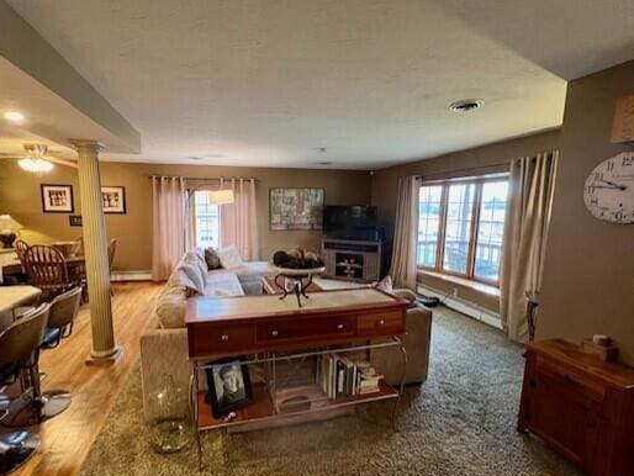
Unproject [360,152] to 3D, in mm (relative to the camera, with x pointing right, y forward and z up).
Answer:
(611, 4978, 1239)

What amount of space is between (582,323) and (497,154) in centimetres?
275

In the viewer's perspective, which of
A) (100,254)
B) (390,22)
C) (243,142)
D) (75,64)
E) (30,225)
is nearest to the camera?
(390,22)

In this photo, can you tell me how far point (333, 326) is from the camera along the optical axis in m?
2.01

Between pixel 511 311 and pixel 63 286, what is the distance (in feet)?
18.6

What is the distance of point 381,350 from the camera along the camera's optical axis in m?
2.66

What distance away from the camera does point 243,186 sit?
21.4 feet

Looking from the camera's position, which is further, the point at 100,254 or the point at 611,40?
the point at 100,254

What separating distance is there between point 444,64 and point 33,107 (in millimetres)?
2477

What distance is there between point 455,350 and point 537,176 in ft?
6.72

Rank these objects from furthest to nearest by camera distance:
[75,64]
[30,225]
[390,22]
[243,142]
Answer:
1. [30,225]
2. [243,142]
3. [75,64]
4. [390,22]

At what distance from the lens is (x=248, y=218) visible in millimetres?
6573

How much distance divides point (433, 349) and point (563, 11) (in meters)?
2.95

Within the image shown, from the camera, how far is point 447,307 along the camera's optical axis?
16.6 ft

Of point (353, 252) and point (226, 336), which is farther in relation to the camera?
point (353, 252)

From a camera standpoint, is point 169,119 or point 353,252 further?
point 353,252

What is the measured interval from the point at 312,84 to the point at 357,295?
1459 mm

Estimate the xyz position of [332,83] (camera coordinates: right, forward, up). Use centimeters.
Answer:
(9, 225, 101)

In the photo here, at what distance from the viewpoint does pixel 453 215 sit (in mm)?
5262

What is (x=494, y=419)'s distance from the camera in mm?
2402

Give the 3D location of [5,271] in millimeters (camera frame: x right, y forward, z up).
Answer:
(-4849, 4671, -526)

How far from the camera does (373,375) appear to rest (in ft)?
7.19

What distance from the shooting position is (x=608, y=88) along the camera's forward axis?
2080 mm
